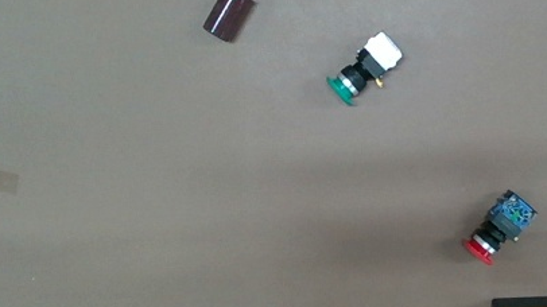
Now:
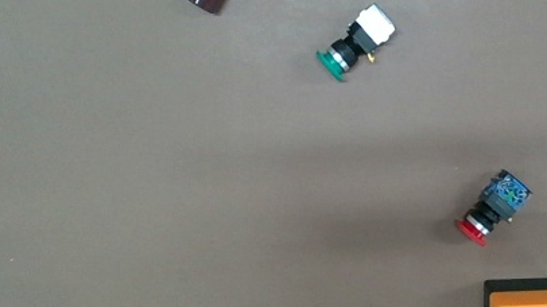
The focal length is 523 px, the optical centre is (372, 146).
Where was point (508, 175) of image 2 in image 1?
[514, 195]
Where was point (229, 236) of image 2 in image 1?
[242, 255]
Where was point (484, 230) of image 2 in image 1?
[490, 250]
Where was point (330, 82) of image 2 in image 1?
[340, 106]
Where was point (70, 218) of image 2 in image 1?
[90, 238]
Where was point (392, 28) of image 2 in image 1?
[400, 54]
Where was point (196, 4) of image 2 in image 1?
[211, 33]
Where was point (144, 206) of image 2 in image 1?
[161, 226]
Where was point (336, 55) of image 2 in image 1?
[345, 81]
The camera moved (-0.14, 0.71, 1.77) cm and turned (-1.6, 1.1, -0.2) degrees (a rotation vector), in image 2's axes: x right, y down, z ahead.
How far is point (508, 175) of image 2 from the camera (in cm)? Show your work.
In image 1: (514, 195)
Lens distortion: small
Without the rotation = (514, 195) rotated by (1.6, -1.1, 0.2) degrees = (503, 181)
Parallax in y = 181 - 175 = 6 px, too small to triangulate
Depth by eye ~ 53.8 cm
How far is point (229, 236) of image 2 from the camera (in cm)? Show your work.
In image 1: (242, 255)
Lens distortion: small
Without the rotation = (242, 255) rotated by (1.6, -1.1, 0.2) degrees = (232, 240)
Parallax in y = 240 - 236 = 4 px, too small to triangulate
Depth by eye ~ 56.9 cm
